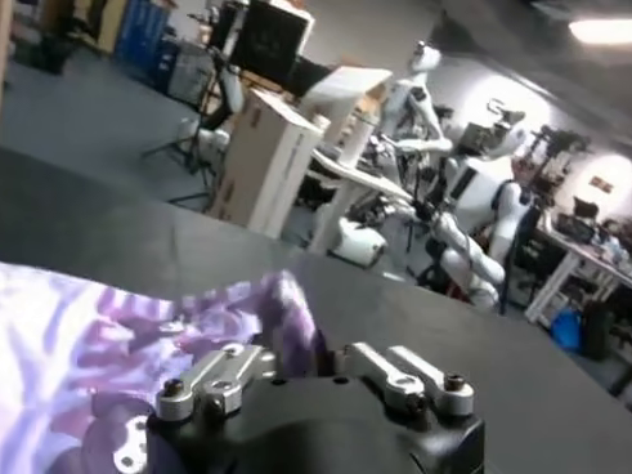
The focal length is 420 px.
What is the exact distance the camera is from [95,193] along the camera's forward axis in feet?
1.550

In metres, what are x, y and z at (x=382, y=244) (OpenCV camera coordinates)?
(0.486, 0.052, 3.173)

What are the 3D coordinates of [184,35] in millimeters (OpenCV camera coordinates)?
(-1874, -2862, 5869)

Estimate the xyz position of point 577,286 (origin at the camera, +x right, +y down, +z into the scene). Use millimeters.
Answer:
(2053, 391, 3477)

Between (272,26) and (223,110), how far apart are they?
1.895 metres

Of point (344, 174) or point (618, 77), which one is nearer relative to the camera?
point (344, 174)

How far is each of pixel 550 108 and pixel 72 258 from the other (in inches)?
260.68

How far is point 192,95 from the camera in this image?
5799mm

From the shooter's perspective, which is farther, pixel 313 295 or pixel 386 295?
pixel 386 295

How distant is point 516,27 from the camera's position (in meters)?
5.795

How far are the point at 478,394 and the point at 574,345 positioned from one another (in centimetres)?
354.2

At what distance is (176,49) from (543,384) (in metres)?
6.193

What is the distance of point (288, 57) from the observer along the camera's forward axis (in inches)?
80.90

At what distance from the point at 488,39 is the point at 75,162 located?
18.230ft

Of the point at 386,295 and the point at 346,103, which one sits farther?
the point at 346,103

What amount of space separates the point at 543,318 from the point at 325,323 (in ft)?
12.049

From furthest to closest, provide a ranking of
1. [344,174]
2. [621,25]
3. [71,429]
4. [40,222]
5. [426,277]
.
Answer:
[621,25]
[426,277]
[344,174]
[40,222]
[71,429]

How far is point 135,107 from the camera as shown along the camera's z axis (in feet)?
14.816

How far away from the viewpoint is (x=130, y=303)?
319 millimetres

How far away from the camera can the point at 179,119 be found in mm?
4944

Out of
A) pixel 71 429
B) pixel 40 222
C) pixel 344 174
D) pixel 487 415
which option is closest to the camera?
pixel 71 429

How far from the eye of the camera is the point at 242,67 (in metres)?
2.102

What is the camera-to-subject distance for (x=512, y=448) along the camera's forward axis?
1.317 ft
